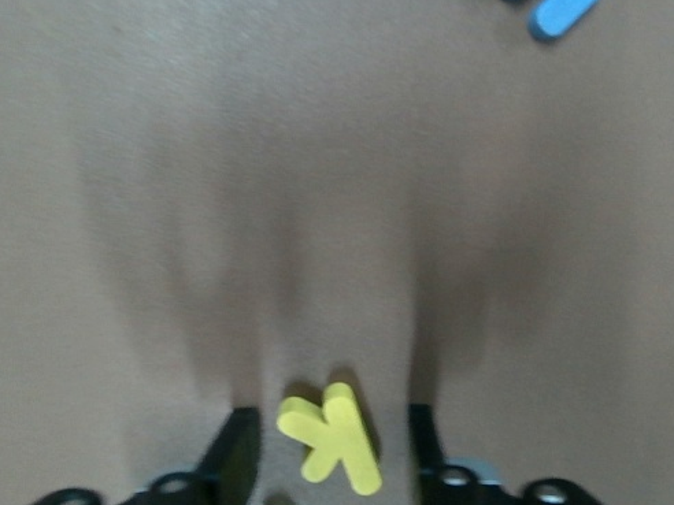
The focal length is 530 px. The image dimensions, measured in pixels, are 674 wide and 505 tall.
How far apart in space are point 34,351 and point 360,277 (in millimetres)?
92

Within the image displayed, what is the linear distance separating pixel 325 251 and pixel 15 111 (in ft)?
0.28

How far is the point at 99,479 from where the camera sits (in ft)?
0.53

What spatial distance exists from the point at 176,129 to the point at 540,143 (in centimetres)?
9.7

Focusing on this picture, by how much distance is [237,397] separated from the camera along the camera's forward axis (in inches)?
6.14

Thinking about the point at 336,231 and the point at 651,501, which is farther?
the point at 651,501

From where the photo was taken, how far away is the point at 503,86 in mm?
137

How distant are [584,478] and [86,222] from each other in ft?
0.55

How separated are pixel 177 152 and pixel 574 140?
107 millimetres

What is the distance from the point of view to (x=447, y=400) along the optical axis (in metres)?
0.16

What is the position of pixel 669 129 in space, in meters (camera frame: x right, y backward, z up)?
(0.093, -0.141, 0.034)

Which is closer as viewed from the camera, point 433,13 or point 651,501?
point 433,13

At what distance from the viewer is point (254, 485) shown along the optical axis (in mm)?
163

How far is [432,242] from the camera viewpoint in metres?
0.15

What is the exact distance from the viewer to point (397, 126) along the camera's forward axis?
13.9cm

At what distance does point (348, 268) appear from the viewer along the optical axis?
0.485 feet

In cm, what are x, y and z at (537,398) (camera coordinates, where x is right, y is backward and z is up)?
(6.1, -16.0, -4.5)

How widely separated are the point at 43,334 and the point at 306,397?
0.07 metres

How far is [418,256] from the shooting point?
14.8cm

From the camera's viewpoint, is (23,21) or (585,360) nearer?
(23,21)

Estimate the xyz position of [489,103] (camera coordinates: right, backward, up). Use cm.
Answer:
(4.1, -13.8, 4.0)
